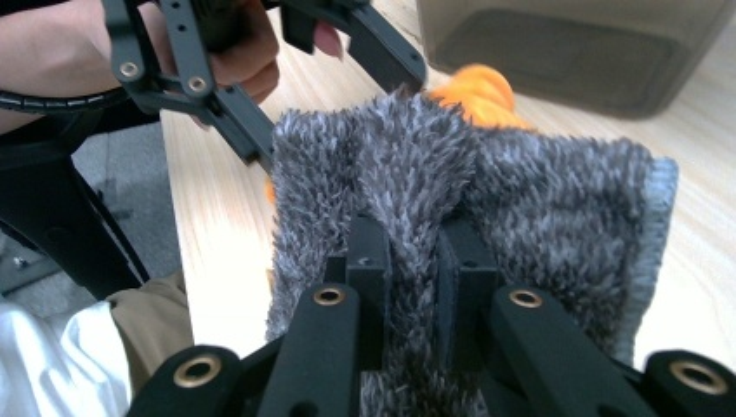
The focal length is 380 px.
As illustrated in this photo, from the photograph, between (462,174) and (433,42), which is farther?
(433,42)

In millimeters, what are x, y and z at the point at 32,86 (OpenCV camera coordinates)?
(-217, -79, 242)

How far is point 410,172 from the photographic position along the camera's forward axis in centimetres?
8.3

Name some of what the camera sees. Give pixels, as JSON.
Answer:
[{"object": "toy", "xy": [473, 91]}]

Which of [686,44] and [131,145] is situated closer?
[686,44]

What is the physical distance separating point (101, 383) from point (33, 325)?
0.283 ft

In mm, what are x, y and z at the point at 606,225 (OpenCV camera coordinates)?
(52, 4, 82)

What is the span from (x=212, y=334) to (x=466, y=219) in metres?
0.186

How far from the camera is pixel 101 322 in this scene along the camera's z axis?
1.046ft

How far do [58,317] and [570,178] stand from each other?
0.426 metres

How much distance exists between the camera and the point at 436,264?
0.084 metres

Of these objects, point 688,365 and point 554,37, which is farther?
point 554,37

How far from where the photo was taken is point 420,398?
8.4 centimetres

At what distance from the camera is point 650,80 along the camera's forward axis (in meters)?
0.245

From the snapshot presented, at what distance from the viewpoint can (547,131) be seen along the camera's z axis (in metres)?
0.276

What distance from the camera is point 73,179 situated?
0.382m

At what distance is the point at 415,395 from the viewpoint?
0.083m

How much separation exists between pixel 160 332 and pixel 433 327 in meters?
0.312
